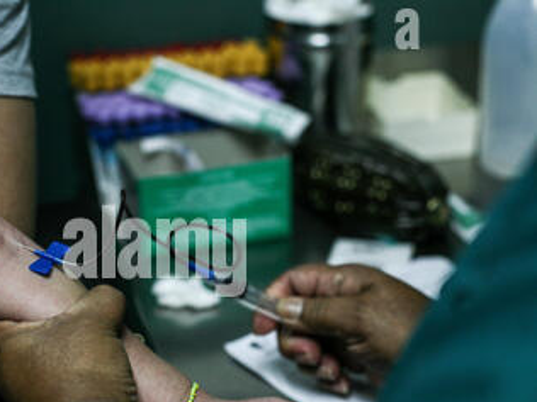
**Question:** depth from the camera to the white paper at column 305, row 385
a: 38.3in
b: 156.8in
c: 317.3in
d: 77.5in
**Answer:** a

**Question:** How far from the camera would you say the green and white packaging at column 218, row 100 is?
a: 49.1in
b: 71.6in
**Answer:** a

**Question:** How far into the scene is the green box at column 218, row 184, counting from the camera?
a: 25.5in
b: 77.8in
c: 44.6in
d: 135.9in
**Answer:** c

